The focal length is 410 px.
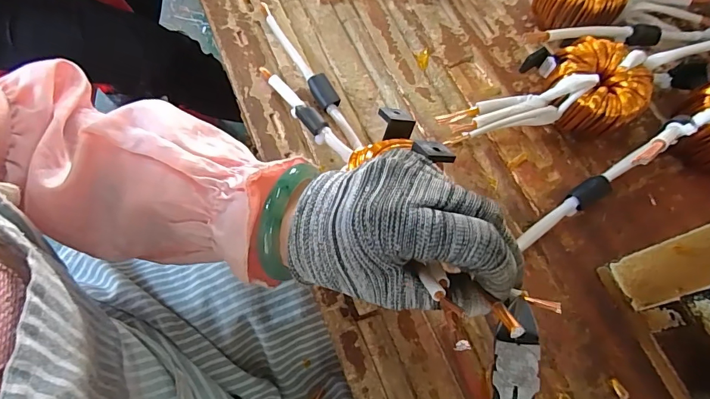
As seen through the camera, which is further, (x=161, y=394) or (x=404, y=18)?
(x=404, y=18)

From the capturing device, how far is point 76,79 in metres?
0.270

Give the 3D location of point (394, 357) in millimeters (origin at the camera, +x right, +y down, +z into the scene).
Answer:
(26, 104, 272)

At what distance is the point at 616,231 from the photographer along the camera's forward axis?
1.000 ft

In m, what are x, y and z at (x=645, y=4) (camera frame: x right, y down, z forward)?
(0.251, -0.168, 0.356)

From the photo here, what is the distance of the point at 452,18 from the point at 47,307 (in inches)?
15.08

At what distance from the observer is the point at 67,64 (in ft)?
0.878

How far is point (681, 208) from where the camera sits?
1.026 feet

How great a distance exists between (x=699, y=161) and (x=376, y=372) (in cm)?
28.9

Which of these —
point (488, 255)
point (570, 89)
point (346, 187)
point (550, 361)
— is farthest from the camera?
point (570, 89)

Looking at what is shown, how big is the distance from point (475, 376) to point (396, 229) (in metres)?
0.156

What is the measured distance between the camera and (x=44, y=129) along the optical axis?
24.0 cm

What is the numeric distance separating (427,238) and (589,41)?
0.255 meters

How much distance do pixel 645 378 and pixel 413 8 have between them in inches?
13.98

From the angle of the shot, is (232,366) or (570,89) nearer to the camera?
(570,89)

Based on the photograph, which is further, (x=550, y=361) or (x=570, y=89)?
(x=570, y=89)

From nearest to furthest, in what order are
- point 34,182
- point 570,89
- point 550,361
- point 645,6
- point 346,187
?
point 346,187, point 34,182, point 550,361, point 570,89, point 645,6

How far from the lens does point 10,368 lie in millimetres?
155

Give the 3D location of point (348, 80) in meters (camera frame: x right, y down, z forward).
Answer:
(-0.006, -0.106, 0.365)

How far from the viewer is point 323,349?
1.326 feet

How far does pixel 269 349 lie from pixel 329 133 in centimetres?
21.0

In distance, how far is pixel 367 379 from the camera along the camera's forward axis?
0.866 ft

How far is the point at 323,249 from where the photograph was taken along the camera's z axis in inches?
7.52
